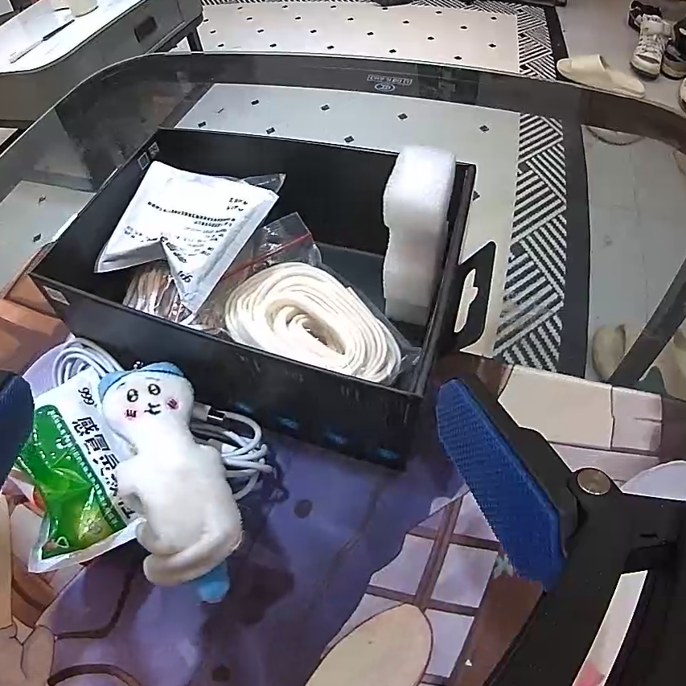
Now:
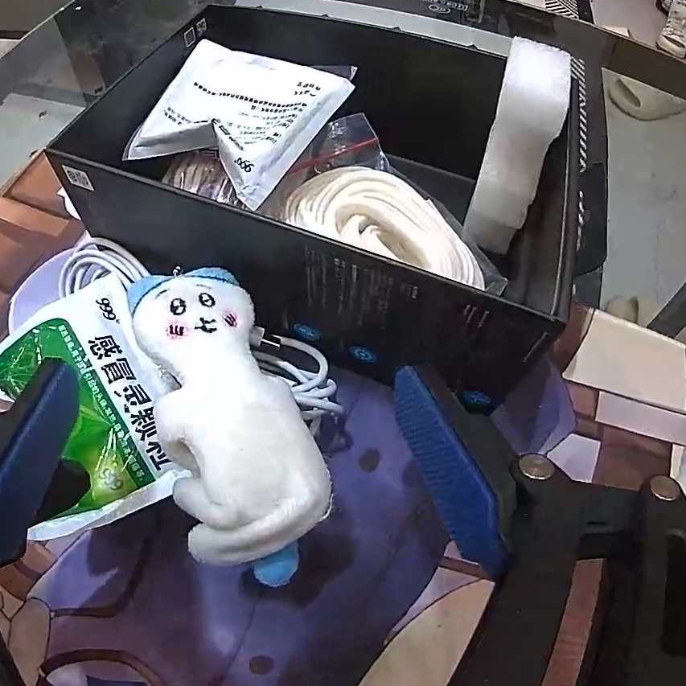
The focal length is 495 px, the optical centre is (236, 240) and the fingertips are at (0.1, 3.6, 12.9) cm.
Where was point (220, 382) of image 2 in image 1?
[160, 450]
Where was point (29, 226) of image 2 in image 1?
[27, 325]
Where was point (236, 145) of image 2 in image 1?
[180, 259]
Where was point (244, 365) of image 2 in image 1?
[180, 437]
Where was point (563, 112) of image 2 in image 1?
[441, 212]
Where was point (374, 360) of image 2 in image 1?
[298, 428]
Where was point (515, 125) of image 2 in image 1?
[403, 227]
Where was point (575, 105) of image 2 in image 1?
[462, 196]
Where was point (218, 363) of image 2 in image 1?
[160, 436]
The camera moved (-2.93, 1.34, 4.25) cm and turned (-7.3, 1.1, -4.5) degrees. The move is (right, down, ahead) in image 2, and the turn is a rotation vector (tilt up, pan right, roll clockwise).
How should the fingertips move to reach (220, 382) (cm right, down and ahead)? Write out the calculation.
Same point in image 1: (160, 450)
Lens distortion: too large to triangulate
Depth ≈ 11.8 cm
Right of the camera = (x - centre x) × depth / focal length = (220 - 236) × 11.8 / 495 = -0.4 cm
Down from the camera = (y - centre y) × depth / focal length = (382 - 240) × 11.8 / 495 = 3.4 cm
From the fingertips = (right, down, depth) - fingertips = (-0.4, 3.4, 11.8) - (0.1, 3.6, 12.9) = (-0.5, -0.2, -1.1) cm
Would the fingertips close on that exact spot? yes
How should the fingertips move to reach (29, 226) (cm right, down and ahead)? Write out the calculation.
Same point in image 1: (27, 325)
Lens distortion: too large to triangulate
Depth ≈ 24.9 cm
Right of the camera ≈ -11.1 cm
Down from the camera ≈ -0.8 cm
From the fingertips = (right, down, depth) - fingertips = (-11.1, -0.8, 24.9) - (0.1, 3.6, 12.9) = (-11.2, -4.4, 12.0) cm
Would the fingertips close on that exact spot? no
